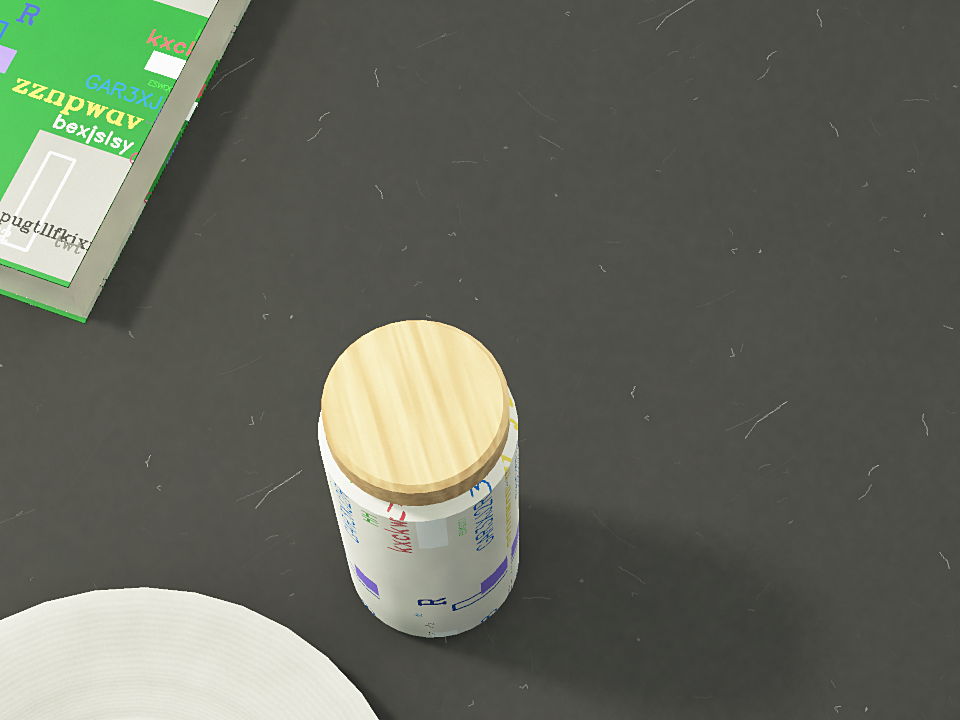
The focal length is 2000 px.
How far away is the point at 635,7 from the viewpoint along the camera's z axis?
33.93 inches

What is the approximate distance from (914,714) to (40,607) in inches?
12.72

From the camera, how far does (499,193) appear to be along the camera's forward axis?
2.706ft

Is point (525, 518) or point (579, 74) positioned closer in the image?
point (525, 518)

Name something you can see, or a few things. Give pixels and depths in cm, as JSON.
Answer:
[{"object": "jar", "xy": [424, 475], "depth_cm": 61.2}]

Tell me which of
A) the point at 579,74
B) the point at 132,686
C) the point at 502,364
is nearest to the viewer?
the point at 132,686

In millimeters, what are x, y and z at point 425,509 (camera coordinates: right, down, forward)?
(-17, 47, 626)

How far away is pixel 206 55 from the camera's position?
84.1cm

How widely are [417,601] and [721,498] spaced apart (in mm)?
136

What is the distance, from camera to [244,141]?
83.8 centimetres

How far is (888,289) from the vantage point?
803 mm

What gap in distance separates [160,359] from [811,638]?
27.6cm

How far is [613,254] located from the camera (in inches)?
31.97

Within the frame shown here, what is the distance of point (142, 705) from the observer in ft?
2.401

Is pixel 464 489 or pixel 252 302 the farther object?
pixel 252 302

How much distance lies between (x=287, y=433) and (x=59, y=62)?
0.597ft

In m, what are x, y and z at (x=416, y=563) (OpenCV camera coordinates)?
(-0.021, 0.068, 0.664)

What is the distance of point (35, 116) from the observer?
2.645 feet
